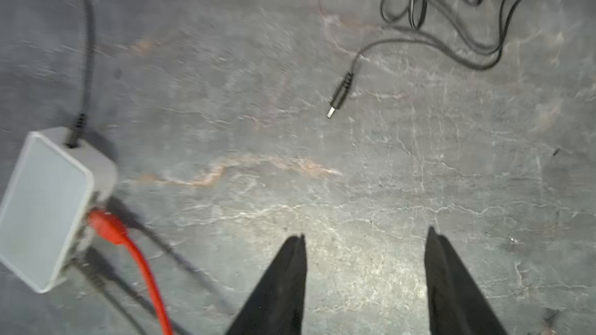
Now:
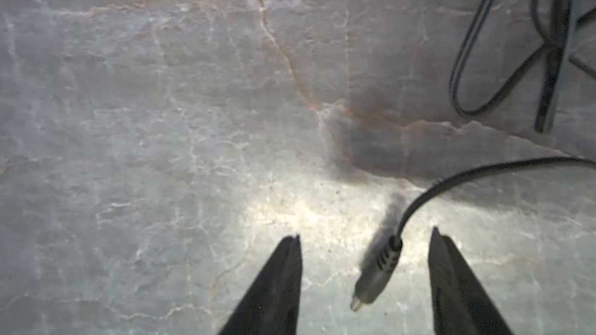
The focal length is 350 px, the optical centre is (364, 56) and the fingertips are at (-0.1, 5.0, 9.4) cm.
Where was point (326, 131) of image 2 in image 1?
[328, 29]
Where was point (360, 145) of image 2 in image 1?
[341, 36]
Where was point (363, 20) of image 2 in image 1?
out of view
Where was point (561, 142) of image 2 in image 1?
[426, 36]
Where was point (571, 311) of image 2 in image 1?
[428, 124]
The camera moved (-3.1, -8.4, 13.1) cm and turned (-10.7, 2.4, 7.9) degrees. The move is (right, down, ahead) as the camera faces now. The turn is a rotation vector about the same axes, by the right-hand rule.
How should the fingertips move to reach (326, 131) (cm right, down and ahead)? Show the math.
In image 1: (328, 29)
Lens distortion: small
Without the rotation = (328, 29) rotated by (10.7, -2.4, -7.9) degrees = (304, -32)
Parallax in y = -32 - 131 = -163 px
Pixels from centre = -32 - 56 = -88 px
Depth = (focal length × move down - pixels from centre × move ahead) / parallax = (350 × (-8.4) - (-88) × 13.1) / (-163) = (-2940 - (-1152.8)) / (-163) = -1787.2 / (-163) = 11.0 cm
Right of the camera ≈ -1.2 cm
Down from the camera ≈ 2.2 cm
Offset = (right, down, depth) - fingertips = (-1.2, 2.2, 11.0) - (-0.1, 5.0, 9.4) = (-1.1, -2.8, 1.6) cm
Between the fingers? no
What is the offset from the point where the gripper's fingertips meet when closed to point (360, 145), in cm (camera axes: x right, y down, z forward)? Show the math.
In image 1: (341, 36)
Lens distortion: small
Without the rotation = (341, 36) rotated by (10.7, -2.4, -7.9) degrees = (318, -27)
Parallax in y = -27 - 145 = -172 px
Pixels from centre = -27 - 56 = -83 px
Depth = (focal length × move down - pixels from centre × move ahead) / parallax = (350 × (-8.4) - (-83) × 13.1) / (-172) = (-2940 - (-1087.3)) / (-172) = -1852.7 / (-172) = 10.8 cm
Right of the camera = (x - centre x) × depth / focal length = (360 - 364) × 10.8 / 350 = -0.1 cm
Down from the camera = (y - centre y) × depth / focal length = (145 - 56) × 10.8 / 350 = 2.7 cm
Offset = (right, down, depth) - fingertips = (-0.1, 2.7, 10.8) - (-0.1, 5.0, 9.4) = (0.0, -2.3, 1.4) cm
Between the fingers? no
